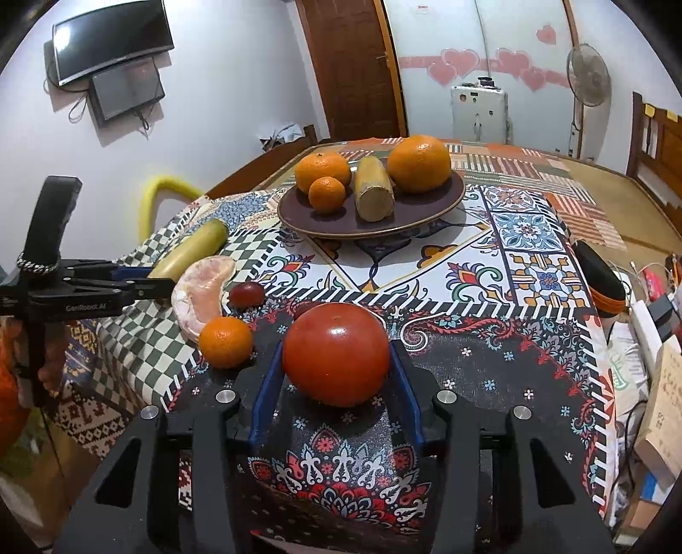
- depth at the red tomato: 9.7 cm
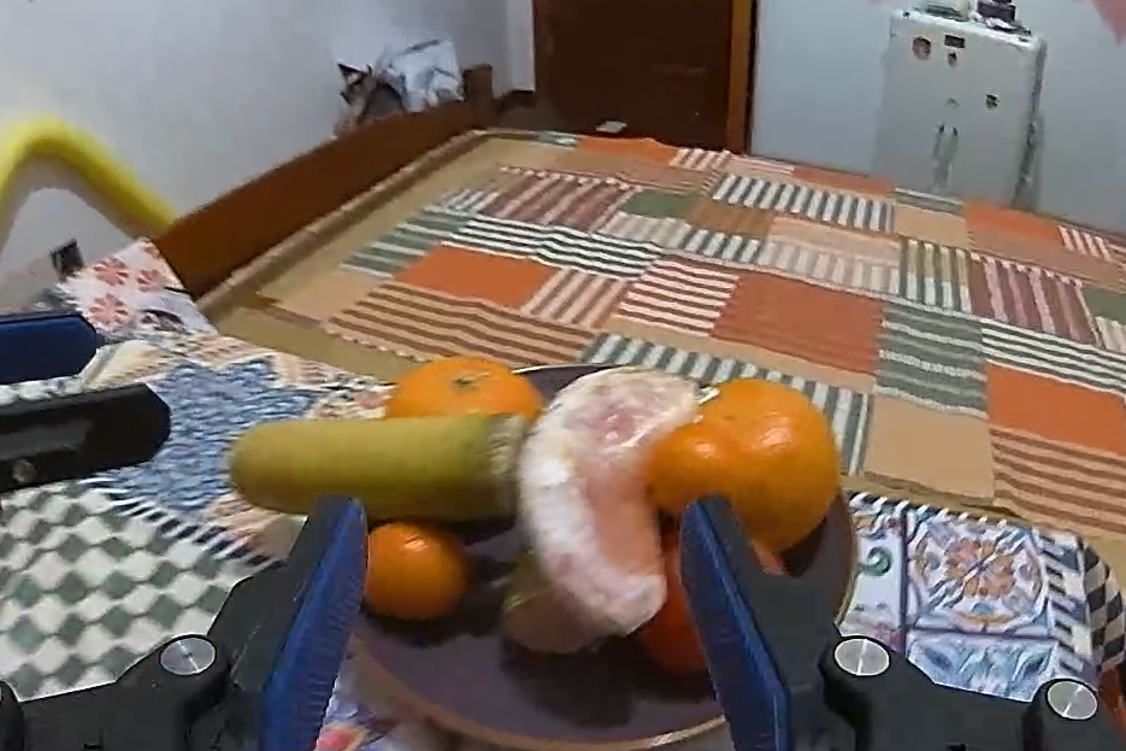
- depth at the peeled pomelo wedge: 21.1 cm
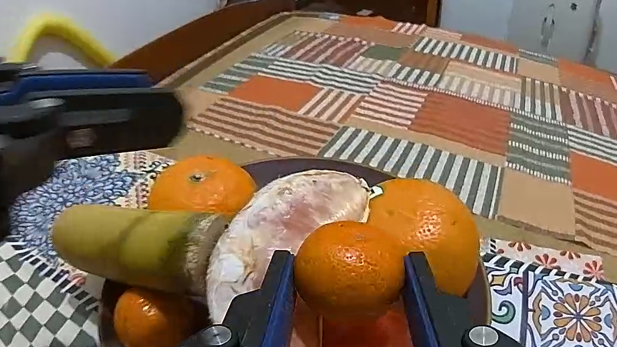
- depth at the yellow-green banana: 13.8 cm
